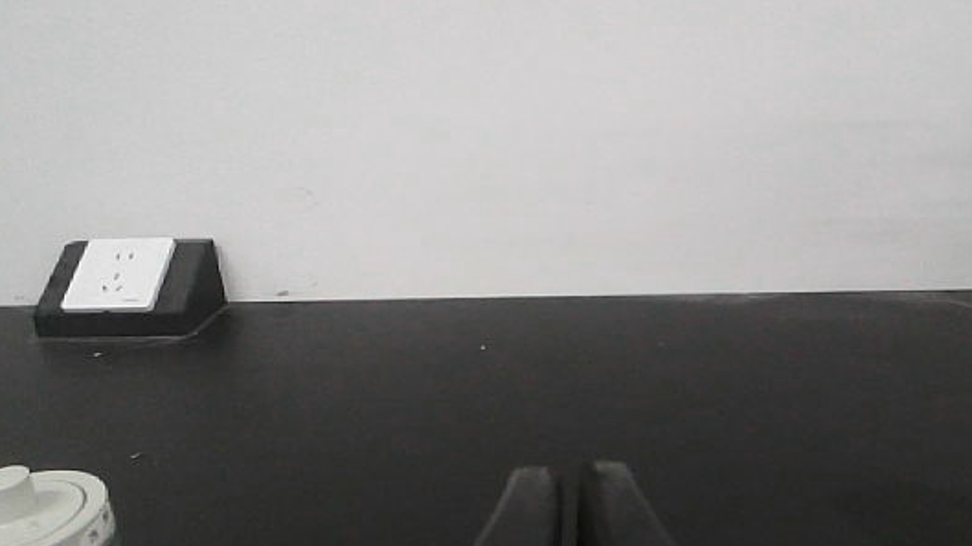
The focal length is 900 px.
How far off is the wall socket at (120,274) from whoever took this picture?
approximately 86.5 cm

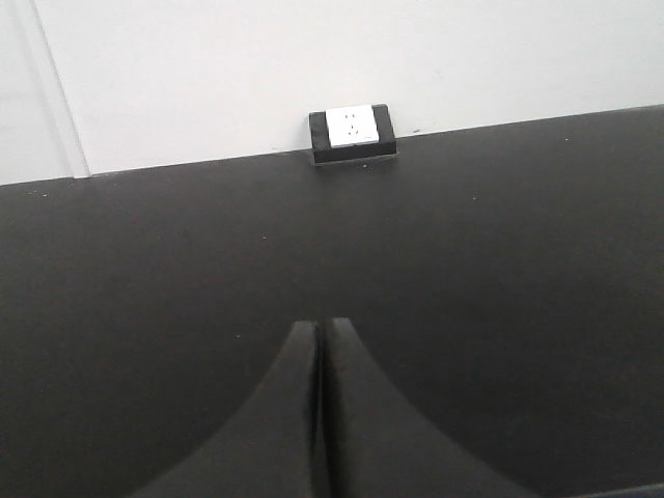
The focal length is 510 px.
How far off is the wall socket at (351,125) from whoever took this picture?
approximately 90.0 cm

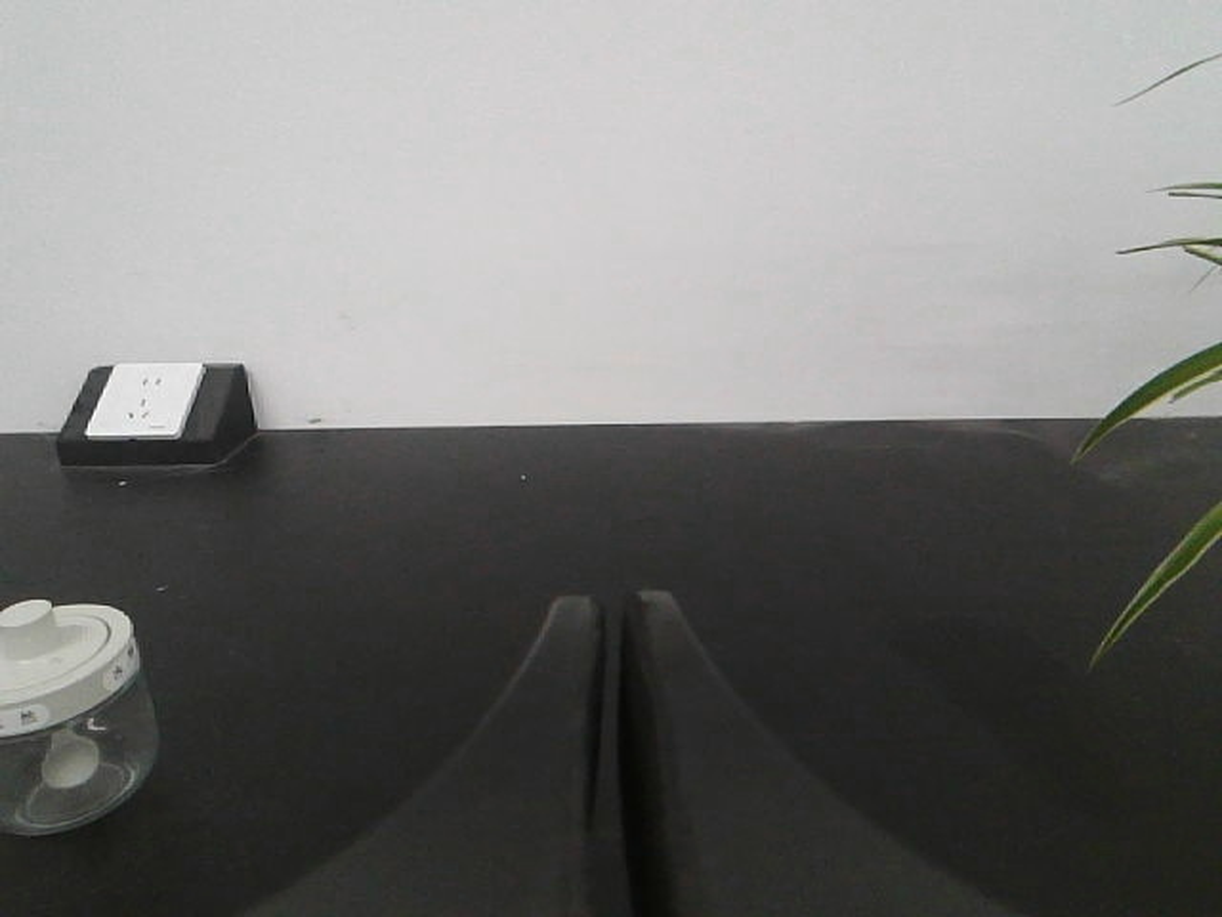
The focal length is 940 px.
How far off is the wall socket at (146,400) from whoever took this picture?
approximately 86.8 cm

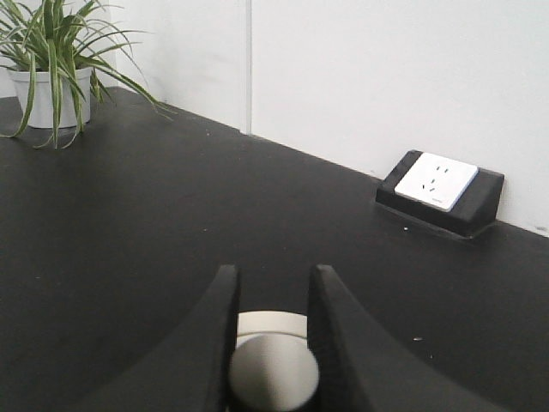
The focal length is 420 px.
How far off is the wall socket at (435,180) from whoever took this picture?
approximately 61.2 cm

